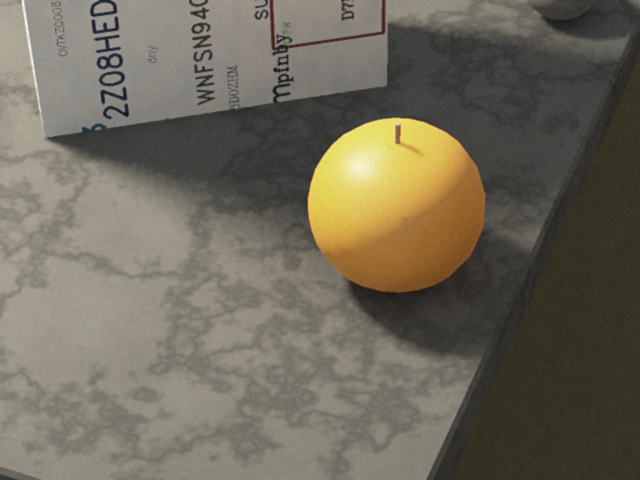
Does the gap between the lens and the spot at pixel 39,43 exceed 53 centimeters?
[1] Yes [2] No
1
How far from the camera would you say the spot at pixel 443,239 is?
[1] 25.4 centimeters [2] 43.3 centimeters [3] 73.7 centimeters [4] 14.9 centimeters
3
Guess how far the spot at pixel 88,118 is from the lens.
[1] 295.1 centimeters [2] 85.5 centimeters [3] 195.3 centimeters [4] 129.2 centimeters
2
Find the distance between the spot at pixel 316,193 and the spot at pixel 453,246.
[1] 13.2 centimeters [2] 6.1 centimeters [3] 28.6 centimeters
2
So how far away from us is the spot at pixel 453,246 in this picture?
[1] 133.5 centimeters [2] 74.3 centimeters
2
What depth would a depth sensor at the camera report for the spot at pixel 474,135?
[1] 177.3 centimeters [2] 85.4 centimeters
2
